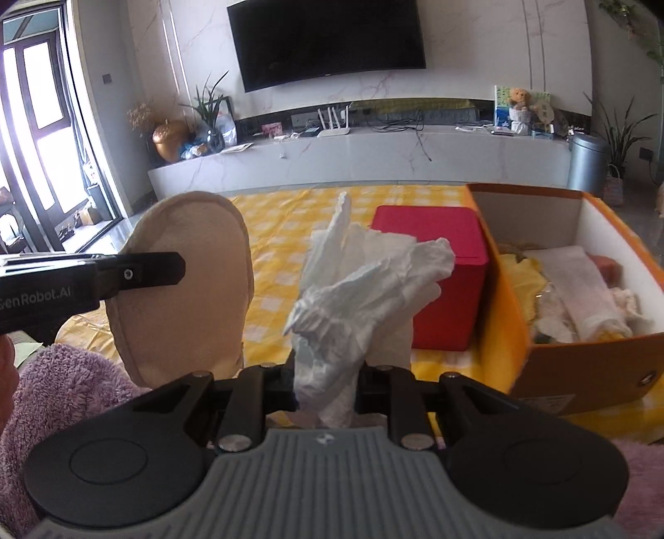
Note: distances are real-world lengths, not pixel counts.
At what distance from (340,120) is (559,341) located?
1965mm

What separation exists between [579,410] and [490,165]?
1.72m

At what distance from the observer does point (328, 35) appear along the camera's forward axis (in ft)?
4.79

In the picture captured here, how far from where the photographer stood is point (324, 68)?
63.40 inches

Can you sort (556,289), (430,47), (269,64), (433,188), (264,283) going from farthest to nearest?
(269,64), (430,47), (433,188), (264,283), (556,289)

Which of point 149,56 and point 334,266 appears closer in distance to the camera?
point 334,266

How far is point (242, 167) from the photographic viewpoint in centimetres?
204.6

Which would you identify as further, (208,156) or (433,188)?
(208,156)

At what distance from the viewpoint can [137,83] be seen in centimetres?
197.2

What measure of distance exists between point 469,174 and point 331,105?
3.286ft

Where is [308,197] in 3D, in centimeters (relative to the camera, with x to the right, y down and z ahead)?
(-4.7, -19.4, 71.8)

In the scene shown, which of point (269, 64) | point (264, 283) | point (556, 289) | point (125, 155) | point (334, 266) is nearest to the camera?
point (334, 266)

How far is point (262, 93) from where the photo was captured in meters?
1.90

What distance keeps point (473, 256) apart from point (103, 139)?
9.425 ft

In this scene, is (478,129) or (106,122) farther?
(106,122)

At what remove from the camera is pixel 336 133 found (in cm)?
176.9

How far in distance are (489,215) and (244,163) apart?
195.3cm

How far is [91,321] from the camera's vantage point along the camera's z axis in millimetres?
467

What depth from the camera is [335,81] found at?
1734 millimetres

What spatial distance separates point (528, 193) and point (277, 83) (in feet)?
6.27

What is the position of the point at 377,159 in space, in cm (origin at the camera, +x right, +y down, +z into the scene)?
(29.2, -72.3, 176.2)

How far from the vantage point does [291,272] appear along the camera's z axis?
0.49 metres

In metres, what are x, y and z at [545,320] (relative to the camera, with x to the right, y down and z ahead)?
(0.208, 0.038, 0.245)
